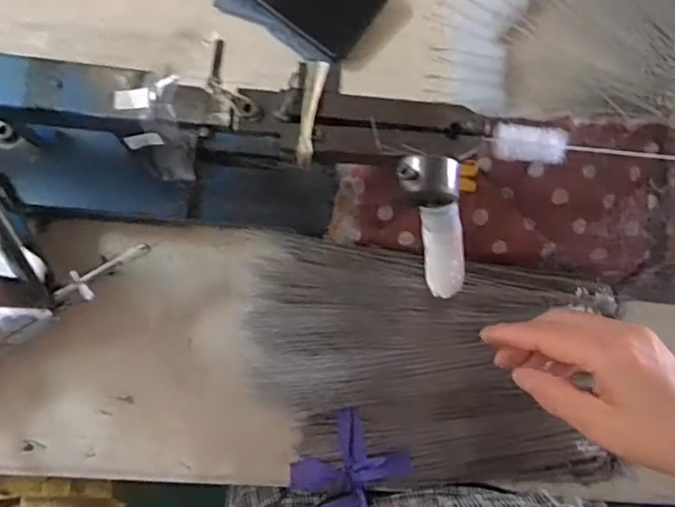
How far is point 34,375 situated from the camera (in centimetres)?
45.3

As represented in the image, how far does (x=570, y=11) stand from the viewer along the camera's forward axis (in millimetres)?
521

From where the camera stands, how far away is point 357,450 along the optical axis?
460 mm

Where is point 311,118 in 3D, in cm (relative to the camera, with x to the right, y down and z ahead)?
(-1.5, -7.5, 33.4)

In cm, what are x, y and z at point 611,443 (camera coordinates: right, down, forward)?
(14.8, 10.2, 32.4)

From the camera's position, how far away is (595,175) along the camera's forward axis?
0.451 metres

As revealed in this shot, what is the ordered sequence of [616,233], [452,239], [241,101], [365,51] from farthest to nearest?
[365,51] > [616,233] > [452,239] > [241,101]

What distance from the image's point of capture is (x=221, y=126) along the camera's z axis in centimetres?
34.1

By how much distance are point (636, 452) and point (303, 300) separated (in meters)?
0.251

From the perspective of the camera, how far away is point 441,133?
344 millimetres

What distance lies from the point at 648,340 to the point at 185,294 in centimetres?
33.1

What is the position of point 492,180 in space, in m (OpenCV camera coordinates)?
(0.117, -0.055, 0.453)

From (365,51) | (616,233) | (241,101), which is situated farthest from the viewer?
(365,51)

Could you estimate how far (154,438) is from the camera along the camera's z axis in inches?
18.16

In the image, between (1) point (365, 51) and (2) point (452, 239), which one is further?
(1) point (365, 51)

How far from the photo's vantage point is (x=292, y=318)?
1.550 feet

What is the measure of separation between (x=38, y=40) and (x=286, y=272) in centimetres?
27.7

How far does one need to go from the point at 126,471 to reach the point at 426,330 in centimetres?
25.2

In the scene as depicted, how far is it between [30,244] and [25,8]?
0.219m

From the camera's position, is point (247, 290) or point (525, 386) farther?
point (247, 290)

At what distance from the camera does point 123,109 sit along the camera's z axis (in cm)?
32.4

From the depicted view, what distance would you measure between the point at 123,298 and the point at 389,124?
261mm
